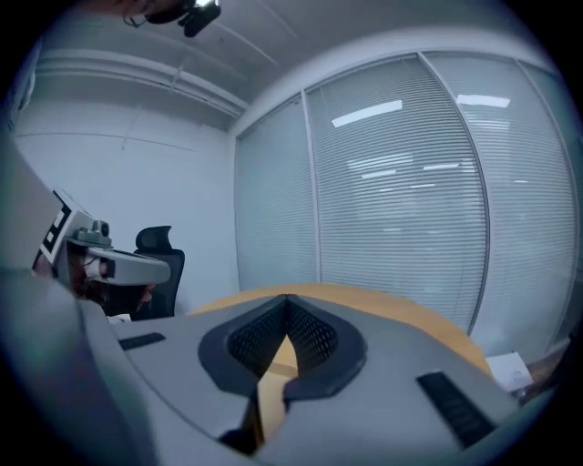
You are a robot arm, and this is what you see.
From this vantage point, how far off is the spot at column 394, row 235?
about 26.6 inches
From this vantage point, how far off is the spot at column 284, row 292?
about 28.4 inches
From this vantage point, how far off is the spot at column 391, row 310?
about 17.2 inches
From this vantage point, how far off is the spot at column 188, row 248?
about 51.4 inches
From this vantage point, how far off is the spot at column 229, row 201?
about 65.8 inches
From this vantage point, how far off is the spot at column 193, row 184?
about 54.6 inches
